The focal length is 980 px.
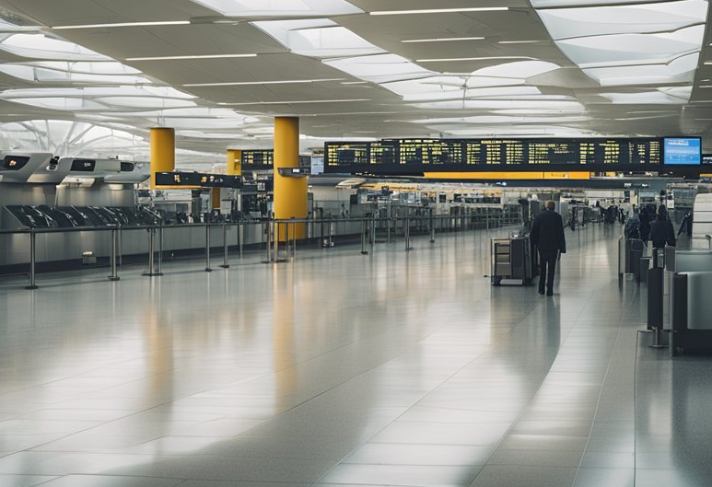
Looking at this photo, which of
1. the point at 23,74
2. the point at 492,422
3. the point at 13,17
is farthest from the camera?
the point at 23,74

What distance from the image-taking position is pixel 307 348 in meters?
10.0

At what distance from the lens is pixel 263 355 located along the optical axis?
9.49 metres

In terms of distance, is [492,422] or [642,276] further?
[642,276]

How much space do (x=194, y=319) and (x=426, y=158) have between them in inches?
1007

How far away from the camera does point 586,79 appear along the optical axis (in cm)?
2544

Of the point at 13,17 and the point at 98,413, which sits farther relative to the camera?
the point at 13,17

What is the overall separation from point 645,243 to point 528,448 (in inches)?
654

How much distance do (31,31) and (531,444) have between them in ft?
54.4

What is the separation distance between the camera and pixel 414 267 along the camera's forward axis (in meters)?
24.4

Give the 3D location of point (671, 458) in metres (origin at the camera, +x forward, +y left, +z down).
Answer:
(5.36, -1.70, 1.16)

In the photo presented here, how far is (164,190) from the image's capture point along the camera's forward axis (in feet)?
147

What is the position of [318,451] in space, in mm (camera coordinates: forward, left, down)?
(5576, 212, 1167)

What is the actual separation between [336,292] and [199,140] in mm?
37306

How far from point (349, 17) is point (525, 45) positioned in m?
4.43

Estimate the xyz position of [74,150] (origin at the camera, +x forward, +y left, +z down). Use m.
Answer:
(71.87, 20.68, -6.83)

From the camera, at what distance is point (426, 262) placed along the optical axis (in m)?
26.5

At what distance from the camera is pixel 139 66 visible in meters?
22.9

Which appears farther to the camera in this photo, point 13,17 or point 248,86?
point 248,86

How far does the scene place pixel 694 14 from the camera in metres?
17.8

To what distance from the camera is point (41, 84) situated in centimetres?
2686

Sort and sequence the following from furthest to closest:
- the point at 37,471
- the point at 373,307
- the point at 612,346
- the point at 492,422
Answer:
the point at 373,307 → the point at 612,346 → the point at 492,422 → the point at 37,471

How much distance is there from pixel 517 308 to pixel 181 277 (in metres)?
8.61
